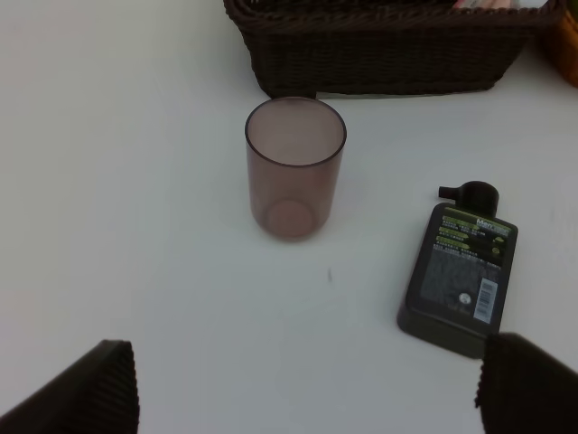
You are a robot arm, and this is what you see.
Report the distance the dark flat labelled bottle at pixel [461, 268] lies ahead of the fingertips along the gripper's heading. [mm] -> 242 millimeters.
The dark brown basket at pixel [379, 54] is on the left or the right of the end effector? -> Right.
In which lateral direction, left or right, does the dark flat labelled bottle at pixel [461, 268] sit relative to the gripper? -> Right.
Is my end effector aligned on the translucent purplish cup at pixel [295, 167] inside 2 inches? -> Yes.
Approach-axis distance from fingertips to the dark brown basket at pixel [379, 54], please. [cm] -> 39.8 centimeters.
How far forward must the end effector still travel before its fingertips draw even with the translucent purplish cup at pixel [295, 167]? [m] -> 0.236 meters.
